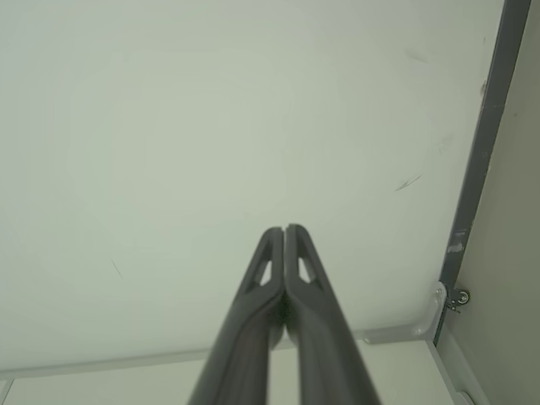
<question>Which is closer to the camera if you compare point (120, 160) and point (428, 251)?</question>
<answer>Point (120, 160) is in front.</answer>
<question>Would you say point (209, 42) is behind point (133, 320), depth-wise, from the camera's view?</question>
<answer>no</answer>
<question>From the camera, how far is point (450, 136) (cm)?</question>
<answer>The camera is 72.9 cm from point (450, 136).</answer>
